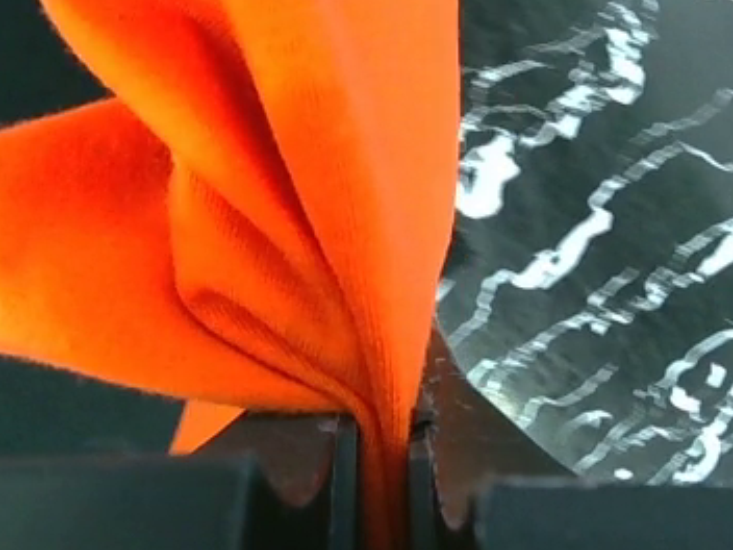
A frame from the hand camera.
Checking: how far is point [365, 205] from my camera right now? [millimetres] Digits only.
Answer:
101
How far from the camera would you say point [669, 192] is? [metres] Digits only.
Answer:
0.366
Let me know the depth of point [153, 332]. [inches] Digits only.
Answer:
4.1
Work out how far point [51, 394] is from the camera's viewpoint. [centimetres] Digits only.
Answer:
31.9
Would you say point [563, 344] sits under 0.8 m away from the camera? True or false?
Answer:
True
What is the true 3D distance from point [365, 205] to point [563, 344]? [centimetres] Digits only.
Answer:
29.8
